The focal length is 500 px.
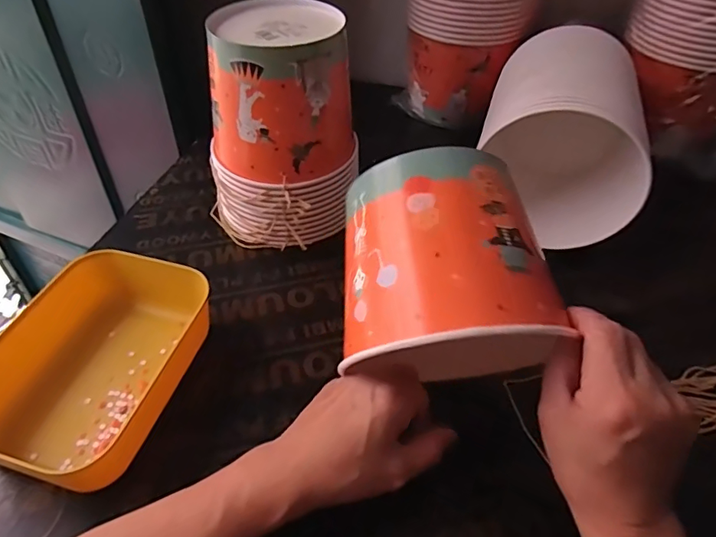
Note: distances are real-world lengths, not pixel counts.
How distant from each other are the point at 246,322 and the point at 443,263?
0.240 m

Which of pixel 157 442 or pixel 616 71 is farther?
pixel 616 71

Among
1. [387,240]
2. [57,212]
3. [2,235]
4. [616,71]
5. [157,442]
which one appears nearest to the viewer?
[387,240]

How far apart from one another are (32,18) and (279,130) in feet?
1.637

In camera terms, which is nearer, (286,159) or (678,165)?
(286,159)

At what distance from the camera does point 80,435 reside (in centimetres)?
39.3

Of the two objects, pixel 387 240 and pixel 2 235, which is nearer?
pixel 387 240

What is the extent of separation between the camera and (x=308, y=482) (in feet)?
1.002

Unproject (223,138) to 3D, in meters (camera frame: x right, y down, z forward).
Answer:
(-0.137, -0.133, 0.495)

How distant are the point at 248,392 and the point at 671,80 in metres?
0.617

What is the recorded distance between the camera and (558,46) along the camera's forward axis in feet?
1.923

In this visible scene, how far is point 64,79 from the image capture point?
0.725 meters

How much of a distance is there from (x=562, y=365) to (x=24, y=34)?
0.837m

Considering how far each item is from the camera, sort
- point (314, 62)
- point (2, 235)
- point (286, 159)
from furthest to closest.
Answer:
point (2, 235), point (286, 159), point (314, 62)

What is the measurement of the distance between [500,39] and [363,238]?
450 millimetres

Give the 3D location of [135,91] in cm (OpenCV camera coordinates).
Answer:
(-32.9, -26.1, 70.6)

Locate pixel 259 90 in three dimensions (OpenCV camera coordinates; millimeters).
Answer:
(-90, -161, 437)

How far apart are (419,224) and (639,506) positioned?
0.637 feet

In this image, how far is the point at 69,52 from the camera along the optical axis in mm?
696

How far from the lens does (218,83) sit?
460 mm

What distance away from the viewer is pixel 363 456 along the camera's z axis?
0.311 meters

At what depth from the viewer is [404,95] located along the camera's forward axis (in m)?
0.772

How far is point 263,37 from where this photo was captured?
0.452 meters
